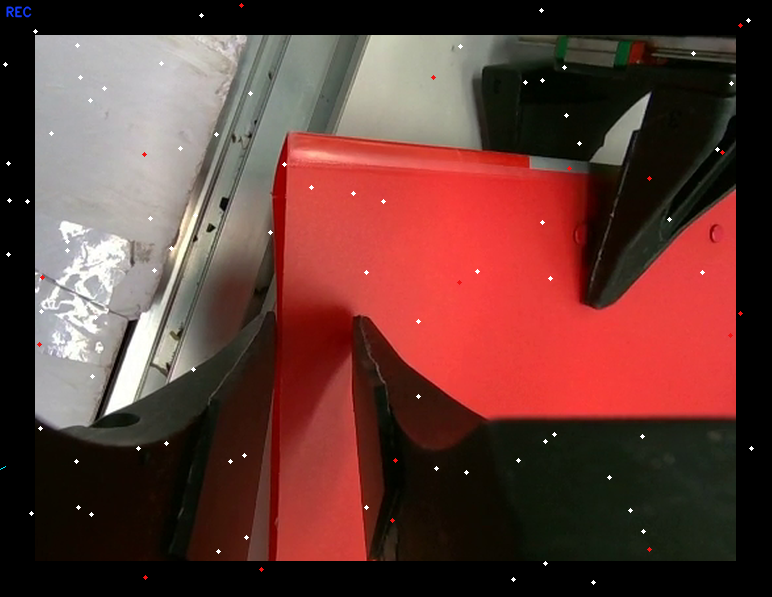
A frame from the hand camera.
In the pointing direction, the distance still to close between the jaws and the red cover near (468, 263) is 27 millimeters.
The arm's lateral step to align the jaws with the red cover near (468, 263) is 50 millimeters to the right.
